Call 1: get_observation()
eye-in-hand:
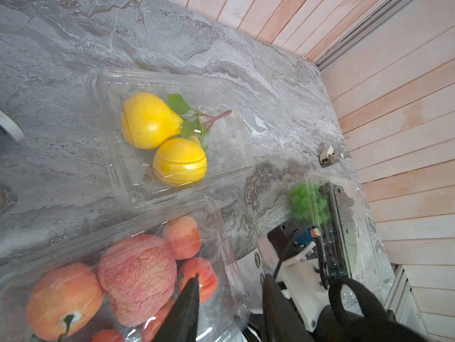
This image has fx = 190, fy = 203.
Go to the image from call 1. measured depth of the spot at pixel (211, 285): 20.1 centimetres
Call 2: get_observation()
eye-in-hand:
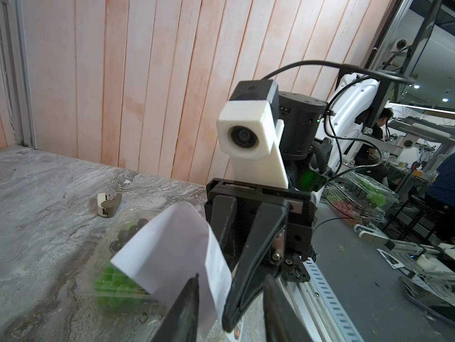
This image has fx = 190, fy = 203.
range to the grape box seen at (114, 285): 24.5 centimetres
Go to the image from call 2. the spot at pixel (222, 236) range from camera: 14.3 centimetres
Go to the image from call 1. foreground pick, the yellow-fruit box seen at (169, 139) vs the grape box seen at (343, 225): the yellow-fruit box
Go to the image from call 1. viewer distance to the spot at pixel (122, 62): 26.3 centimetres
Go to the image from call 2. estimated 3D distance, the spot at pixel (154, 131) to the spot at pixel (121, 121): 10.4 centimetres
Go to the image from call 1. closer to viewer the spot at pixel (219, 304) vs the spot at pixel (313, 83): the spot at pixel (219, 304)
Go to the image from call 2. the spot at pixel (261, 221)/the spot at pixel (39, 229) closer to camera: the spot at pixel (261, 221)
